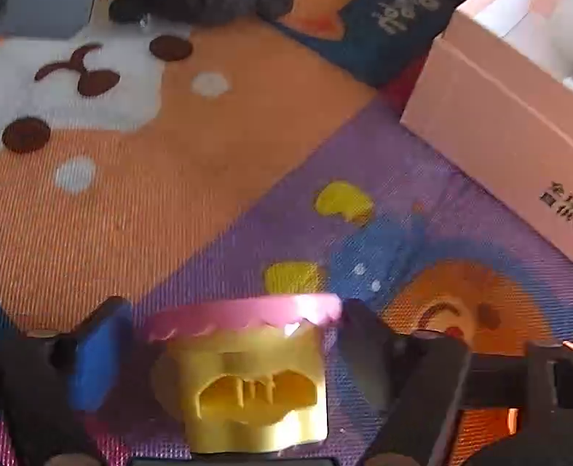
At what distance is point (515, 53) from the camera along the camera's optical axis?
19.2cm

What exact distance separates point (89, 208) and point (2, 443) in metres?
0.098

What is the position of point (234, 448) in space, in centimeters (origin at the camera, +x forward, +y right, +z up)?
(11.3, -1.1, -4.8)

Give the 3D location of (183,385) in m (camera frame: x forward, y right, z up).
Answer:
(0.118, -0.023, -0.035)

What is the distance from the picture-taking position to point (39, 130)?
0.715ft

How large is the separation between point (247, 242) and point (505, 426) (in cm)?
11.7

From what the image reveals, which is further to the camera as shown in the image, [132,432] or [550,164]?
[550,164]

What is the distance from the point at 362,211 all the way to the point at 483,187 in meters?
0.063

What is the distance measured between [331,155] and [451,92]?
6.0cm

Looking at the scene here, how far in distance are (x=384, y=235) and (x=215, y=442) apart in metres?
0.127

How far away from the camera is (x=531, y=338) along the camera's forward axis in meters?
0.203

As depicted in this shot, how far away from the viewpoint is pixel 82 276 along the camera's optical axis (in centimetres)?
18.6

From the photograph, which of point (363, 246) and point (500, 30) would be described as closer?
point (363, 246)

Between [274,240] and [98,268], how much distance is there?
0.220 ft

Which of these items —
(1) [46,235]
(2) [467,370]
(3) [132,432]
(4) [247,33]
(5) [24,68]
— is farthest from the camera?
(4) [247,33]

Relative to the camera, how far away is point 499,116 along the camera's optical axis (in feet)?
0.695

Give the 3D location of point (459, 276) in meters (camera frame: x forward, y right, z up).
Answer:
(0.214, 0.070, -0.018)

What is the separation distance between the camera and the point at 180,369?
11.8 centimetres

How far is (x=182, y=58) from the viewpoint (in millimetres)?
257

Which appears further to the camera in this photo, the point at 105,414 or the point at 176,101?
the point at 176,101

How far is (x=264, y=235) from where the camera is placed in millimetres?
209

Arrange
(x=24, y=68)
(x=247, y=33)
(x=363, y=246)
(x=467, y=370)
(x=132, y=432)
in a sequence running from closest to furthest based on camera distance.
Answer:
(x=467, y=370)
(x=132, y=432)
(x=363, y=246)
(x=24, y=68)
(x=247, y=33)

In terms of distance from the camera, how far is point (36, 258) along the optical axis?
18.5 cm
